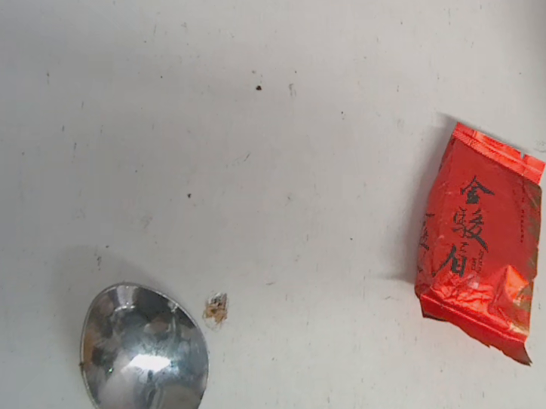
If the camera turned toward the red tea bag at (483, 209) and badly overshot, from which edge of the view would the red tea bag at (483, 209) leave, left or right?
Left
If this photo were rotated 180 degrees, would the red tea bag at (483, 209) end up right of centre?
No
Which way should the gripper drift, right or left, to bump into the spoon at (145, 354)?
Left
